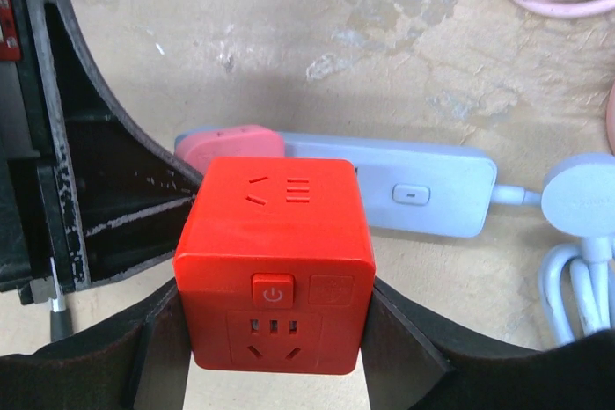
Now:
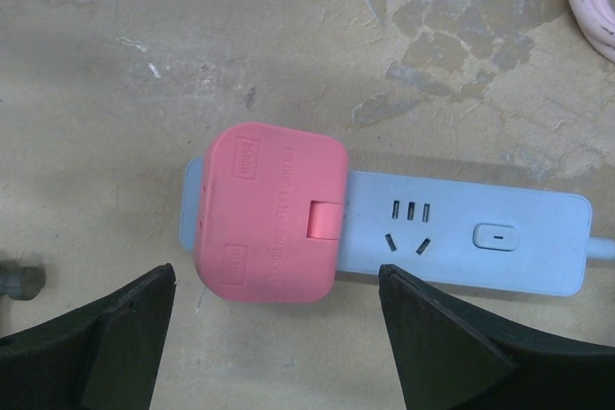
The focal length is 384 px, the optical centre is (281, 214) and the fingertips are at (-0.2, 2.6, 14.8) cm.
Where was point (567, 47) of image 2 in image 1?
[486, 0]
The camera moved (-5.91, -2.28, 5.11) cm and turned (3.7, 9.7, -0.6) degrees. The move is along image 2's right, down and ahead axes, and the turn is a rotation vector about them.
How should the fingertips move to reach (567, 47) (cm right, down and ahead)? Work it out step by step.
In image 1: (486, 0)
Lens distortion: small
Corrected for the turn = (486, 0) rotated by (-3.7, -9.7, 0.6) degrees = (406, 46)
Disparity in x = 406 - 567 = -161 px
Pixels from centre = 406 - 281 = 125 px
Depth = (focal length × move right - pixels from centre × move ahead) / disparity = (384 × (-5.91) - 125 × 5.11) / (-161) = (-2269.44 - 638.75) / (-161) = -2908.19 / (-161) = 18.1 cm
Right of the camera ≈ 13.7 cm
Down from the camera ≈ -8.0 cm
Offset = (right, down, depth) - fingertips = (13.7, -8.0, 18.1) - (-0.2, 2.6, 14.8) = (13.9, -10.6, 3.3) cm
Would the fingertips close on that exact spot? no
